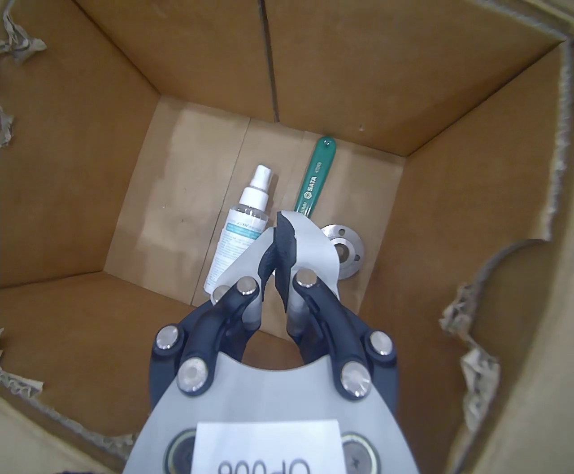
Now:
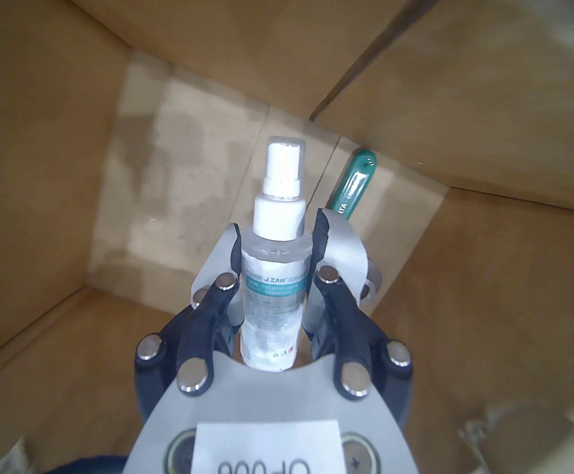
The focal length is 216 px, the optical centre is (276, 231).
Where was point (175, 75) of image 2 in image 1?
[186, 107]
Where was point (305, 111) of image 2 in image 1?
[270, 111]
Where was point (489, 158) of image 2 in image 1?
[385, 86]
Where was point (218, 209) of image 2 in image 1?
[213, 196]
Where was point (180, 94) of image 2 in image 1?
[189, 117]
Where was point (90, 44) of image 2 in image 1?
[134, 83]
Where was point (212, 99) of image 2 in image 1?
[210, 118]
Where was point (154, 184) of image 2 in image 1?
[166, 181]
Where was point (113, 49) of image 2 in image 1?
[148, 91]
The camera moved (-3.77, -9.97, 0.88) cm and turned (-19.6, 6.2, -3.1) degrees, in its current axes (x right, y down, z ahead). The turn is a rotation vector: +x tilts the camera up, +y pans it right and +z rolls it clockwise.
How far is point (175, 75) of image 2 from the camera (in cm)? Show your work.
Same point in image 1: (186, 107)
Lens distortion: too large to triangulate
Estimated depth ≈ 16.0 cm
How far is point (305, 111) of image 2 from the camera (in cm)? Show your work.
Same point in image 1: (270, 111)
Lens distortion: small
Corrected for the turn = (270, 111) rotated by (19.6, -6.2, 3.1) degrees = (252, -17)
Disparity in y = -17 − 111 = -128 px
Pixels from centre = -17 − 231 = -248 px
Depth = (focal length × move down − pixels from centre × move ahead) / disparity = (216 × (-9.97) − (-248) × 0.88) / (-128) = (-2153.52 − (-218.24)) / (-128) = -1935.28 / (-128) = 15.1 cm
